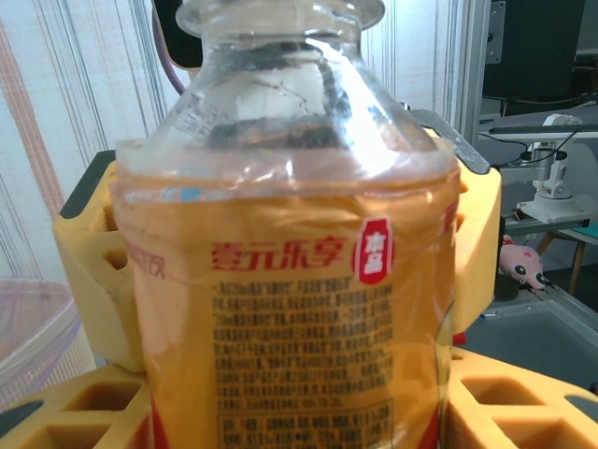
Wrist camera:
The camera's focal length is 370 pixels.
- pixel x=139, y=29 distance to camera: 22.8 inches
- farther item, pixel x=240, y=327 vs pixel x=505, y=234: Pixel x=505, y=234
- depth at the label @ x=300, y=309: 1.8 inches
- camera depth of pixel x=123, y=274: 2.7 inches
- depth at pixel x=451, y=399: 2.4 inches
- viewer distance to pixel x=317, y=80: 2.3 inches
